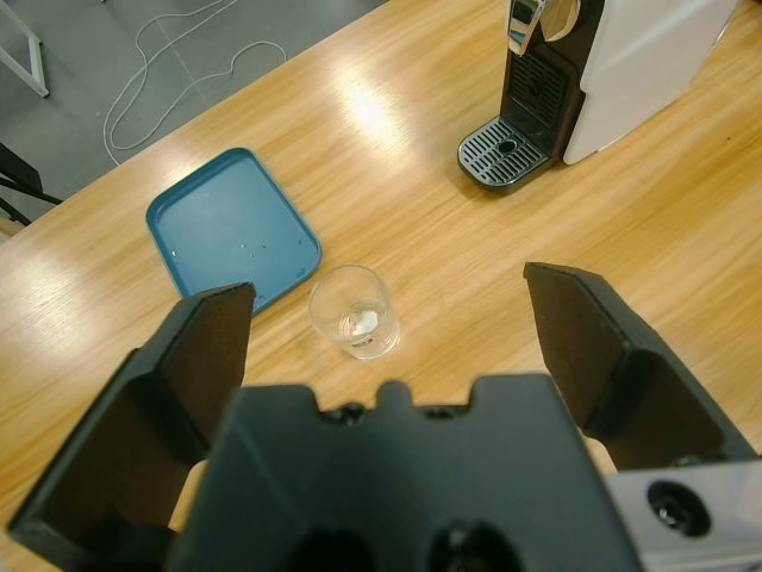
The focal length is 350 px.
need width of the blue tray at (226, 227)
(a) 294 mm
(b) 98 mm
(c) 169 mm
c
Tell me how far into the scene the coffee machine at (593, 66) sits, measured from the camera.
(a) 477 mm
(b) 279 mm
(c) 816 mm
b
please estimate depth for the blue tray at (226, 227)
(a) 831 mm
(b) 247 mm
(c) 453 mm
c
